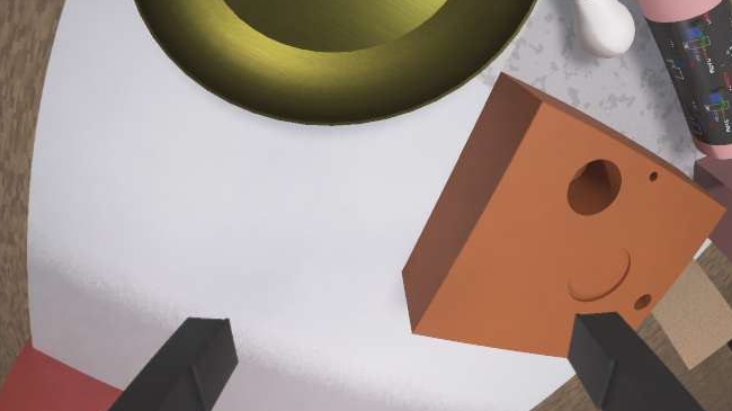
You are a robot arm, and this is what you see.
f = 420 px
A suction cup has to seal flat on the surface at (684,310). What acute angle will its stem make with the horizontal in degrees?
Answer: 14
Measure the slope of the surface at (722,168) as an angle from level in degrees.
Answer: 90
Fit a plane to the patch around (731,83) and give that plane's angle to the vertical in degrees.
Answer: 79
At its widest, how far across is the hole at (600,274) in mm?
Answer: 55
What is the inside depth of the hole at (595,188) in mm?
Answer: 44
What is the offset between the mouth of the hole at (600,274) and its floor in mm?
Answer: 3
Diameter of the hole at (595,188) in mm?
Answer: 40
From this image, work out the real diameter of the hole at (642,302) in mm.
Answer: 18
